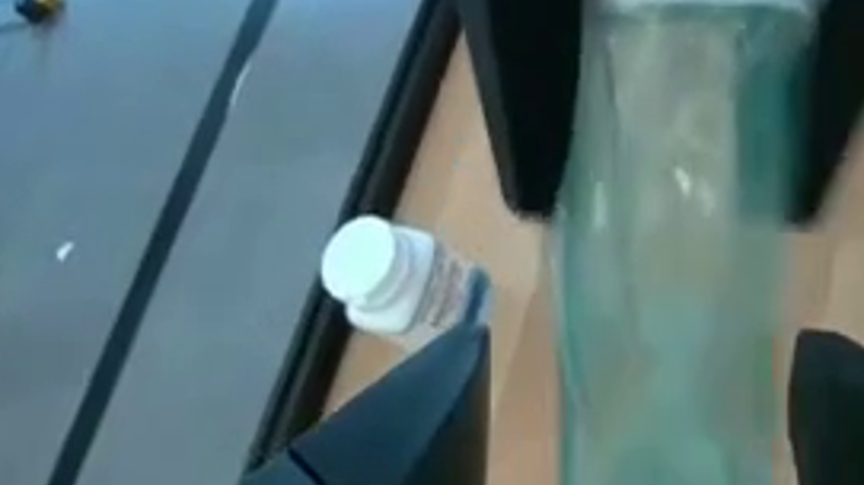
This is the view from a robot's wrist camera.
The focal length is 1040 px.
left or right: which way does the white bottle at pixel x=400, y=285 go to reach the teal bottle at pixel x=677, y=288?
=> Right.
would the white bottle at pixel x=400, y=285 travel farther from the camera or closer to it on its way to the teal bottle at pixel x=677, y=288?
=> Closer.
Is the measured width of the white bottle at pixel x=400, y=285 below 90 millimeters? Return a boolean.
=> True
